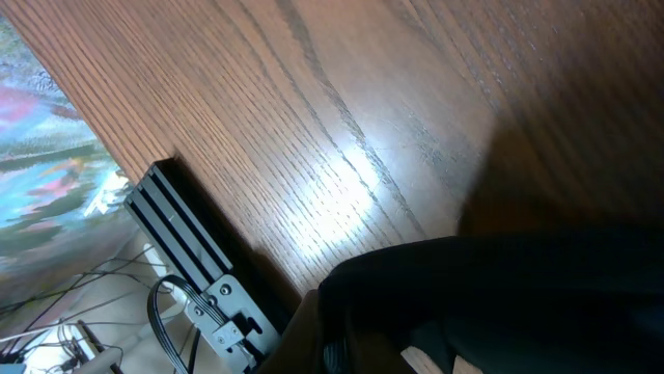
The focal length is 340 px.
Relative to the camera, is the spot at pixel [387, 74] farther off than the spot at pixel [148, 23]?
No
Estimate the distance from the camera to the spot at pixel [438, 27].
18.6 cm
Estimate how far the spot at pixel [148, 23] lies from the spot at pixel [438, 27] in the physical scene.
21.5 cm
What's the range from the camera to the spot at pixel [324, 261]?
25.0 cm
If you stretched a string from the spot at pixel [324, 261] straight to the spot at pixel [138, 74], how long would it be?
21.2 cm
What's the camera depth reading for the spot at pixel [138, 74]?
27.1 cm
